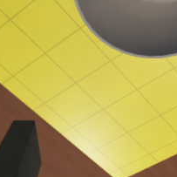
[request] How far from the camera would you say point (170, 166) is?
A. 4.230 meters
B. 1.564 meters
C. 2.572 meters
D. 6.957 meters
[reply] B. 1.564 meters
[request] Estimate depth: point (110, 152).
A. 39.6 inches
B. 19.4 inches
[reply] B. 19.4 inches
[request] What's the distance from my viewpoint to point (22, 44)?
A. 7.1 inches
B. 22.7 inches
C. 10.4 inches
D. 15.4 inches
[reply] D. 15.4 inches
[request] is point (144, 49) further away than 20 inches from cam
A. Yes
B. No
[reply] B. No
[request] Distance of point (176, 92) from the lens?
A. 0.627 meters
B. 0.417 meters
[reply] B. 0.417 meters
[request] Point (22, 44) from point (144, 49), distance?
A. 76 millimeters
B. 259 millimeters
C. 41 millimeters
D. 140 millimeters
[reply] D. 140 millimeters
